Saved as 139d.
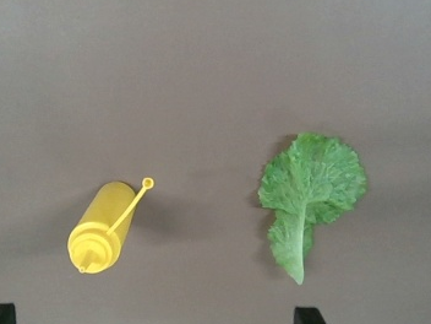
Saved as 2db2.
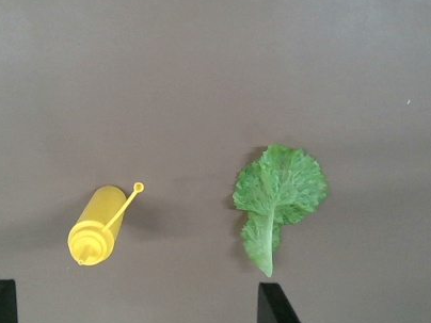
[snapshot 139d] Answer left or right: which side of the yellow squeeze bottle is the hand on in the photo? Right
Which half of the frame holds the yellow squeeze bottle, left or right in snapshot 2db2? Left
